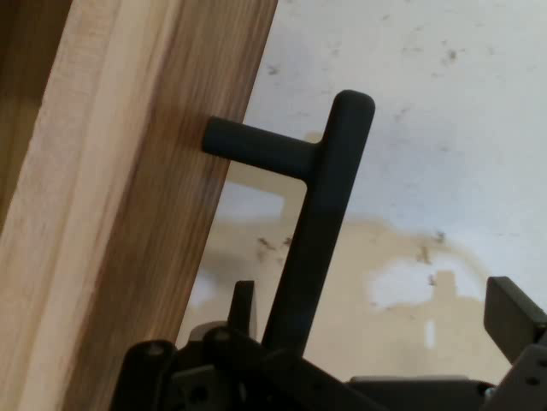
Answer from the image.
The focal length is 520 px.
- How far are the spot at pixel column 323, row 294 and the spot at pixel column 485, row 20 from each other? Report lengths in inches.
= 5.9
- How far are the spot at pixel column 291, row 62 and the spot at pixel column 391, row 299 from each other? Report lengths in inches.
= 4.9
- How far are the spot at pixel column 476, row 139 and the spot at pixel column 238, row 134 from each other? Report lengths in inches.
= 4.8
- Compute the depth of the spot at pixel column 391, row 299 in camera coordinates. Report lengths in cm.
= 24.1
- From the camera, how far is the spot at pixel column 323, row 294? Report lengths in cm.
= 24.5
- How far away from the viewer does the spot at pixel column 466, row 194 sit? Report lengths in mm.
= 239
